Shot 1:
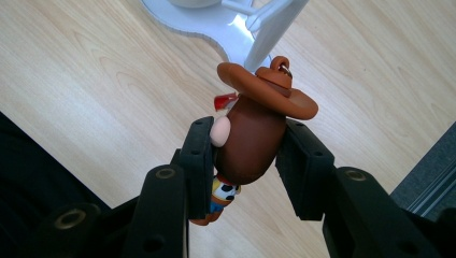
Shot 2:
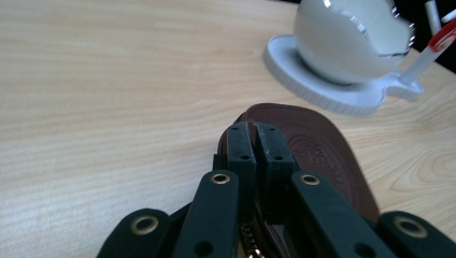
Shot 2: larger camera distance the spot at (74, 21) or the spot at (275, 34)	spot at (275, 34)
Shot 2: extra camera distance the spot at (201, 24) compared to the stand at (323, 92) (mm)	69
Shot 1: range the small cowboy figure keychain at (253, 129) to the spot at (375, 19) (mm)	359
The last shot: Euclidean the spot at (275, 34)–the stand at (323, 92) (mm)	177
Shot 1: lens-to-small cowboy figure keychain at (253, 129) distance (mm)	90
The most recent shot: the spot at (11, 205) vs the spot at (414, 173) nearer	spot at (11, 205)
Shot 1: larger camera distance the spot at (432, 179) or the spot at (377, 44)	spot at (432, 179)
